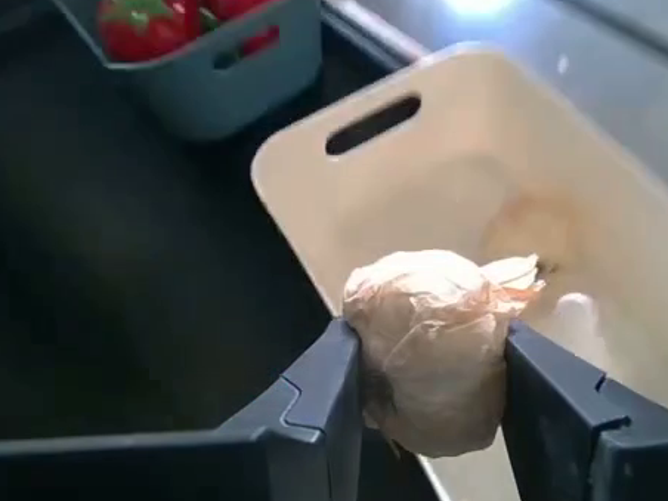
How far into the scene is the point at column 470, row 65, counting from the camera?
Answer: 24 cm
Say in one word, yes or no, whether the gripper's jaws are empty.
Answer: No
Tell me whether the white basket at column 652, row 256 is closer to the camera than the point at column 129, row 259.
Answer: Yes
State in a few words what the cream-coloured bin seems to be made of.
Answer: Smooth molded plastic
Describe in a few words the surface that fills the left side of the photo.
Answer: A dark, nearly black surface
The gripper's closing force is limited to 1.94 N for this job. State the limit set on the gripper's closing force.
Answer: The closing force is limited to 1.94 N.
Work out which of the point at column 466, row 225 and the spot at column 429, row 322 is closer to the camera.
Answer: The spot at column 429, row 322
